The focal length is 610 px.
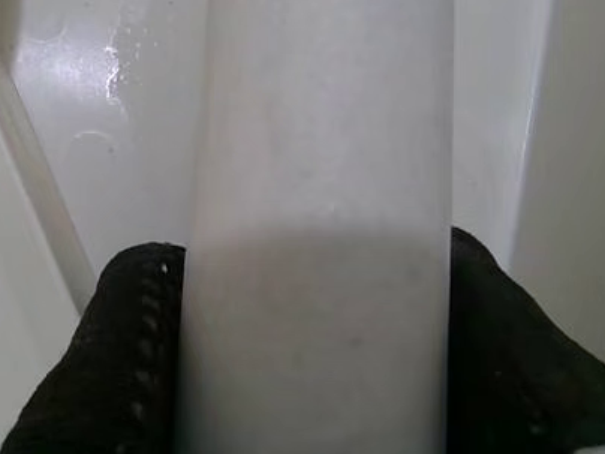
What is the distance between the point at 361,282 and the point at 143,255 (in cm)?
3.4

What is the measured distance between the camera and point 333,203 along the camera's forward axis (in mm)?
69

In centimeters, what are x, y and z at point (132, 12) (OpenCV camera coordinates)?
(-3.6, -4.5, 12.7)

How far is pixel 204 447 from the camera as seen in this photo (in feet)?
0.220

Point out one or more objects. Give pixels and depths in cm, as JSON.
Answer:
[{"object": "leg", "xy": [321, 192], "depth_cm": 6.9}]

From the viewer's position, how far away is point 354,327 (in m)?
0.066

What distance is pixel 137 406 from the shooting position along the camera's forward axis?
0.060 meters

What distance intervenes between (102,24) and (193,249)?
7.2 centimetres

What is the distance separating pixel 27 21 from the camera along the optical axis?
0.124 meters

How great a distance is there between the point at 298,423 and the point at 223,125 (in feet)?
0.122

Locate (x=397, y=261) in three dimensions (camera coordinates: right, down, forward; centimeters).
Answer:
(1.1, 0.4, 7.0)

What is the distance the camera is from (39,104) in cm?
12.4

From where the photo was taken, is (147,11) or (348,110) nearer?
(348,110)

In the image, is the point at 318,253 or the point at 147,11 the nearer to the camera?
the point at 318,253

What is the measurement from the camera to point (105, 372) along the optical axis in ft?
0.209

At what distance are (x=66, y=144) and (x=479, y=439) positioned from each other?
0.099 metres

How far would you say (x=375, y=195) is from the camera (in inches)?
2.76
